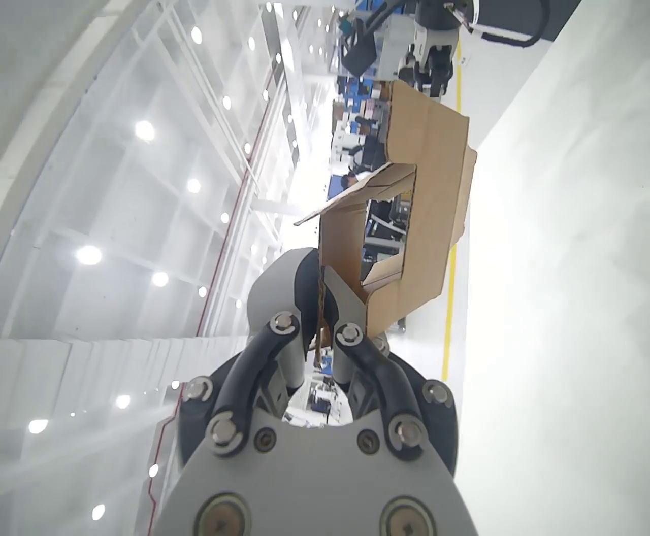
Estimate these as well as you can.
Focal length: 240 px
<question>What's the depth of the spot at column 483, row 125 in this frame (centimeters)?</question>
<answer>About 190.0 centimeters</answer>
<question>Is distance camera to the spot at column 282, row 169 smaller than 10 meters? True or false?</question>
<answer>True</answer>
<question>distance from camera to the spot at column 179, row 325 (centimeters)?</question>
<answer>About 543.4 centimeters</answer>
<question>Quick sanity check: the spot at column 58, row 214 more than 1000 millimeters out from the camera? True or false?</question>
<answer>True</answer>
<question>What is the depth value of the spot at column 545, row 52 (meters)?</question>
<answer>About 1.240 meters</answer>
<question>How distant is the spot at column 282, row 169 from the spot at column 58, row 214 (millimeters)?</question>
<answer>About 5862 millimeters</answer>
